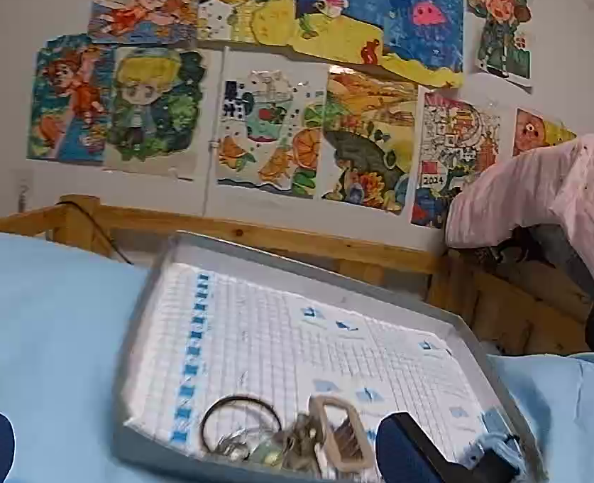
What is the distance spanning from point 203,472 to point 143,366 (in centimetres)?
9.3

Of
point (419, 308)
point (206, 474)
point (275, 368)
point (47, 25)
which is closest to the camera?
point (206, 474)

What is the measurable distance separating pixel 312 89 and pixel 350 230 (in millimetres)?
381

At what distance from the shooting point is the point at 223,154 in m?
1.108

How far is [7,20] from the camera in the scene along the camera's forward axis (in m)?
0.977

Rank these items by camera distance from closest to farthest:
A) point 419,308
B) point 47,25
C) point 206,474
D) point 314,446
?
point 206,474
point 314,446
point 419,308
point 47,25

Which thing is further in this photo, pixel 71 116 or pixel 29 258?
pixel 71 116

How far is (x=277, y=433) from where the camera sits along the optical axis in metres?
0.255

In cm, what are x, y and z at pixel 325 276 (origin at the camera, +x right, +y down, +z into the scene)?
(3.0, 3.6, 46.0)

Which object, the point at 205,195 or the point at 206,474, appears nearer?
the point at 206,474

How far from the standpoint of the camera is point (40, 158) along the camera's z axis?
105.9cm

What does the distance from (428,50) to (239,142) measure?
596 millimetres

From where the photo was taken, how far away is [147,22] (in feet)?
3.378

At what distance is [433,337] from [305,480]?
0.308 meters

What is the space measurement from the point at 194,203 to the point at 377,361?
832mm

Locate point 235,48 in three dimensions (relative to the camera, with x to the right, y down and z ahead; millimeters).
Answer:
(-138, -509, 1066)

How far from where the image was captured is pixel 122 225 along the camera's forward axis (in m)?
1.065

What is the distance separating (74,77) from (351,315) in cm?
101.9

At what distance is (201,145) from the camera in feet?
3.607

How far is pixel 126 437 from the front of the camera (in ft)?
0.663

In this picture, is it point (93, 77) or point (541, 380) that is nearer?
point (541, 380)

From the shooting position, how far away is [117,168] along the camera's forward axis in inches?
42.78

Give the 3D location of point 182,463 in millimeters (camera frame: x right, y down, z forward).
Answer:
(-58, 120, 209)
